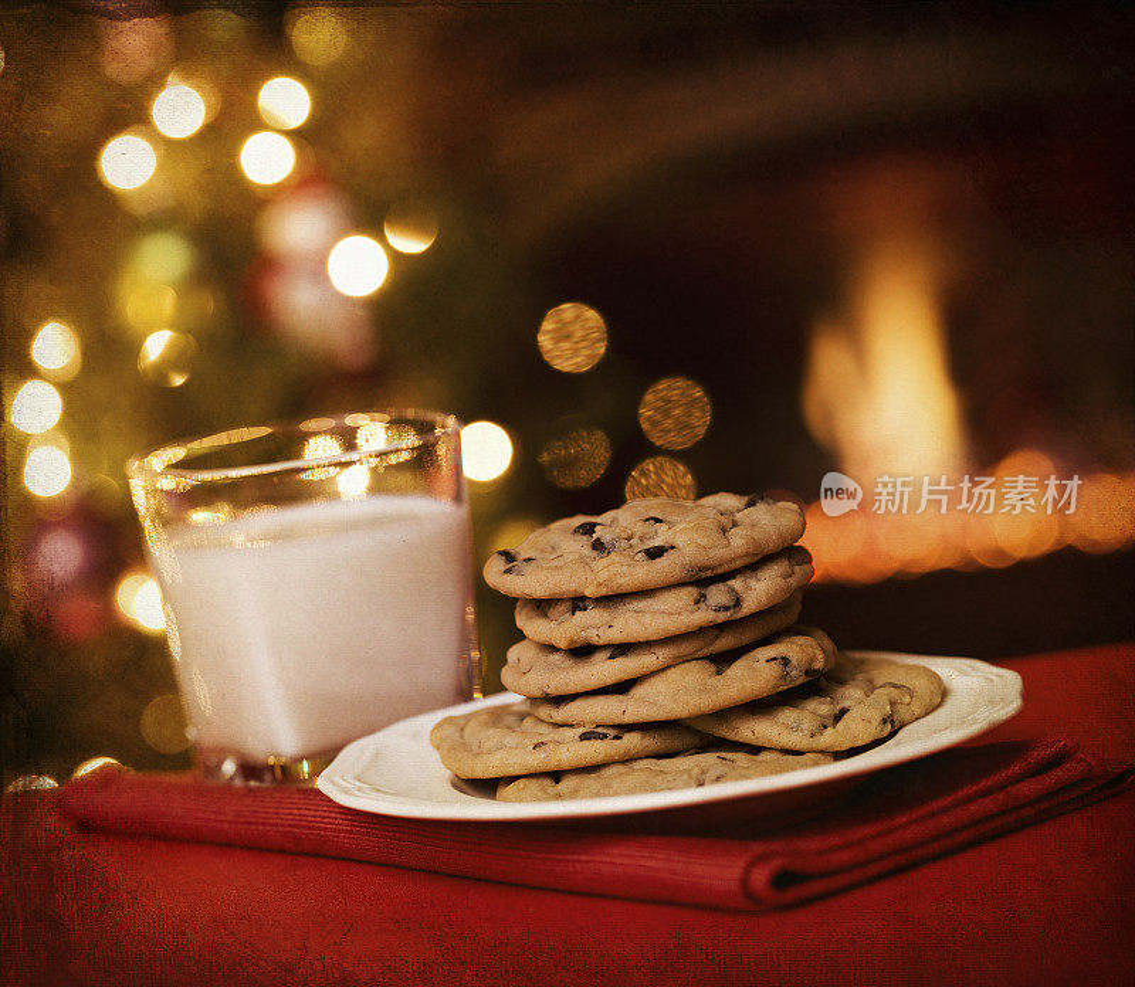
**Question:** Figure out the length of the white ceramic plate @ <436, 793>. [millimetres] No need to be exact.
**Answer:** 162 millimeters

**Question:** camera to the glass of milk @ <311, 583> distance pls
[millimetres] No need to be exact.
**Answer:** 416 millimeters

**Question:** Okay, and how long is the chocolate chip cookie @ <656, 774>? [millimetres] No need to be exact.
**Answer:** 75 millimeters

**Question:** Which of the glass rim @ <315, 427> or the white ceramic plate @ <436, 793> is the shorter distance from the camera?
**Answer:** The white ceramic plate

